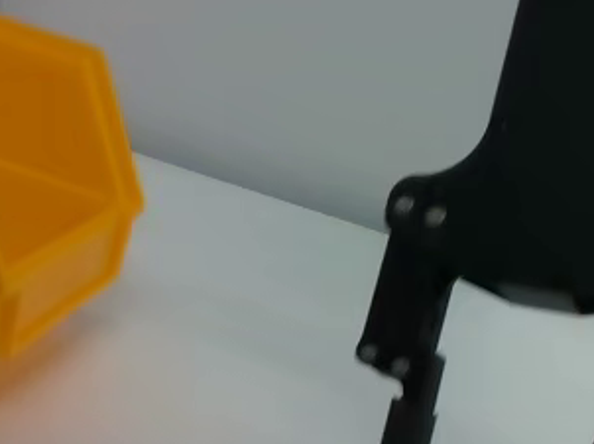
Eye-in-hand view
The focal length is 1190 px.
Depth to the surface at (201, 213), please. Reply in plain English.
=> In camera coordinates, the surface at (201, 213) has a depth of 29.8in.
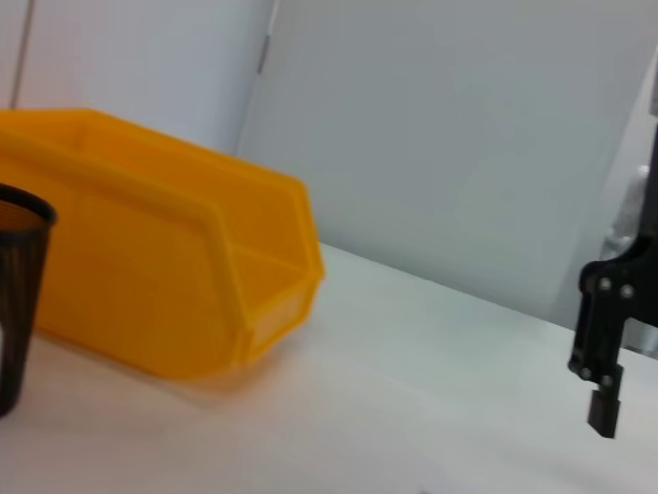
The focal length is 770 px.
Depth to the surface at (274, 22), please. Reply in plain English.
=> In camera coordinates, the surface at (274, 22) has a depth of 35.1in.
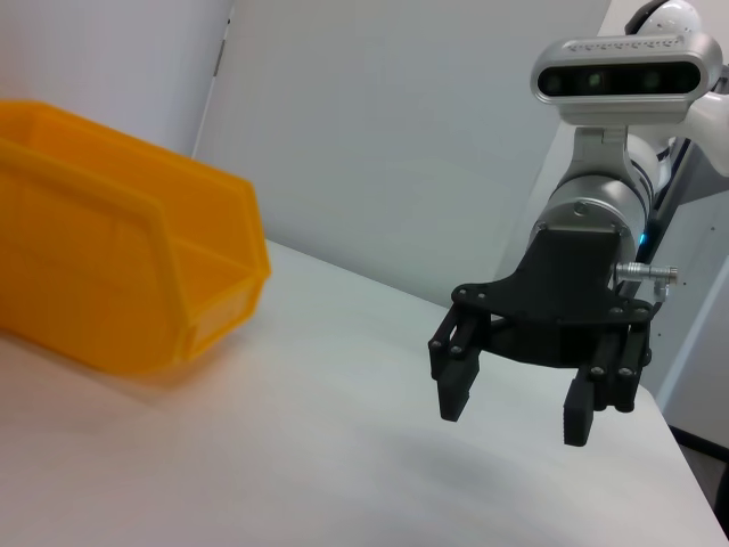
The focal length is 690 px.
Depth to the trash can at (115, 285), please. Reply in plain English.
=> In camera coordinates, the trash can at (115, 285) has a depth of 16.0in.
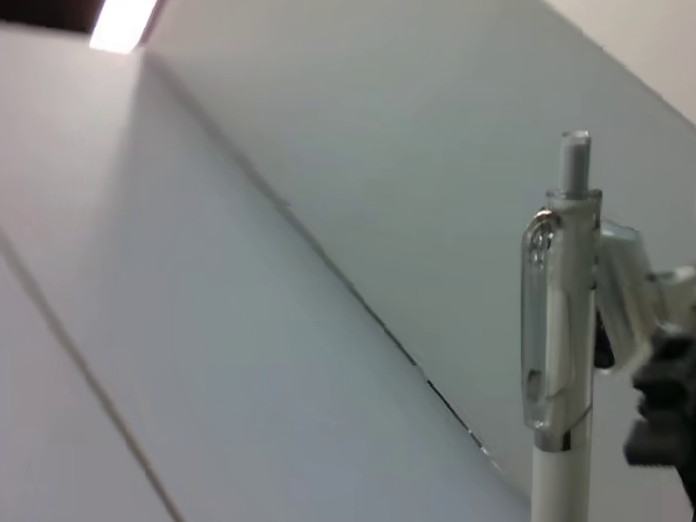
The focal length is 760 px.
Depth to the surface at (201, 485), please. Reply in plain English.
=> In camera coordinates, the surface at (201, 485) has a depth of 23.4in.
